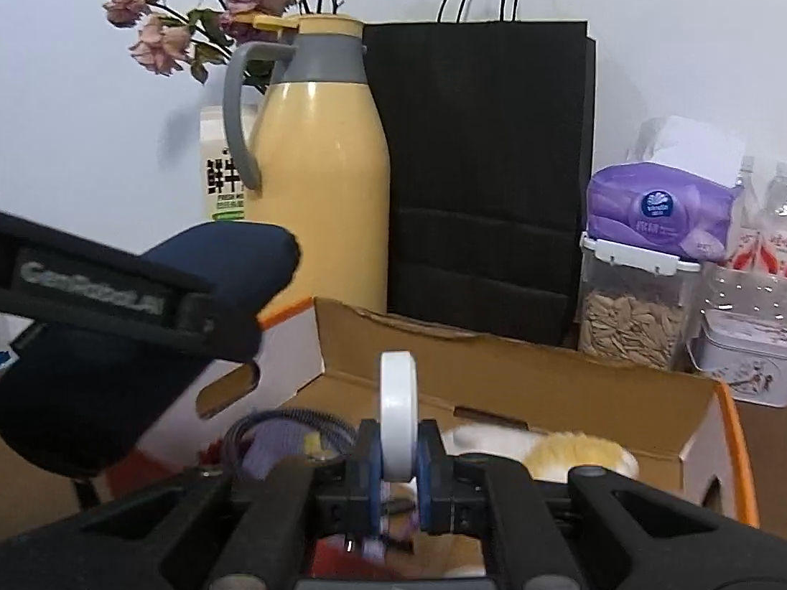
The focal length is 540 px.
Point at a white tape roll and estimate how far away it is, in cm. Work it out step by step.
Pixel: (397, 366)
Endpoints: (398, 352), (398, 482)
Size in the image = 482 - 352 = 130 px
True size: about 3.1 cm
Depth = focal length * true size / size in the image = 540 * 3.1 / 130 = 12.9 cm
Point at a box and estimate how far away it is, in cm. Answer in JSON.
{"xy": [322, 350], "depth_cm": 45.4}
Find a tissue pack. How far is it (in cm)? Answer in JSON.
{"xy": [645, 204], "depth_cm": 42.4}
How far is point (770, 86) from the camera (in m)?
0.440
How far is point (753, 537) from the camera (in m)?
0.058
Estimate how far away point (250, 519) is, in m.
0.073
